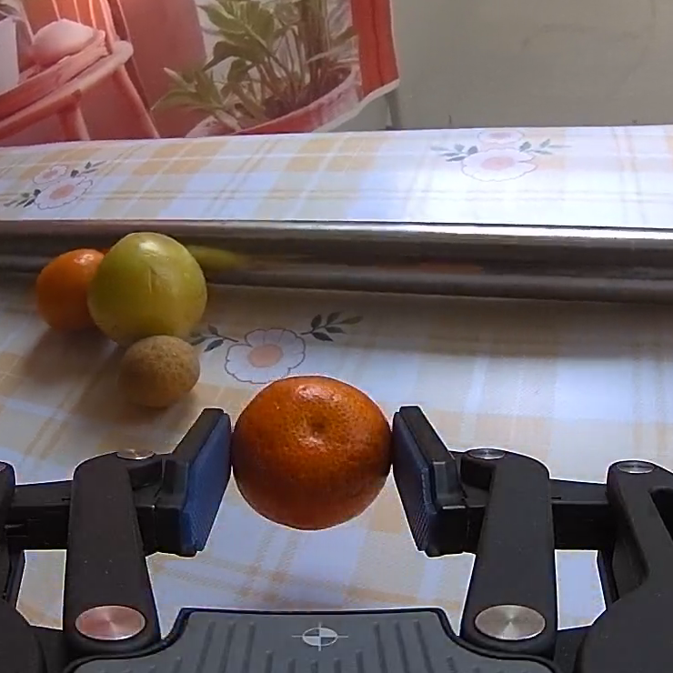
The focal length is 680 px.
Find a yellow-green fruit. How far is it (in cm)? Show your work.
Location: (148, 287)
Endpoints: (88, 294), (205, 278)
Apparent size = sqrt((205 - 88)**2 + (294 - 278)**2) = 118 px
Actual size ~ 4.6 cm
Distance from the camera = focal length * actual size / apparent size = 680 * 4.6 / 118 = 26.5 cm
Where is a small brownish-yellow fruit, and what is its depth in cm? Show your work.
Location: (163, 366)
Endpoints: (119, 371), (199, 371)
Apparent size = 199 - 119 = 80 px
Actual size ~ 2.9 cm
Distance from the camera = focal length * actual size / apparent size = 680 * 2.9 / 80 = 24.6 cm
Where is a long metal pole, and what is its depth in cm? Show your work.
Location: (299, 255)
Endpoints: (412, 293), (415, 224)
Apparent size = sqrt((415 - 412)**2 + (293 - 224)**2) = 69 px
Actual size ~ 2.6 cm
Distance from the camera = focal length * actual size / apparent size = 680 * 2.6 / 69 = 25.6 cm
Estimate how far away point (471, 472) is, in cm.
10.3
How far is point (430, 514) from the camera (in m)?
0.10
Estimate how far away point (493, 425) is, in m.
0.21
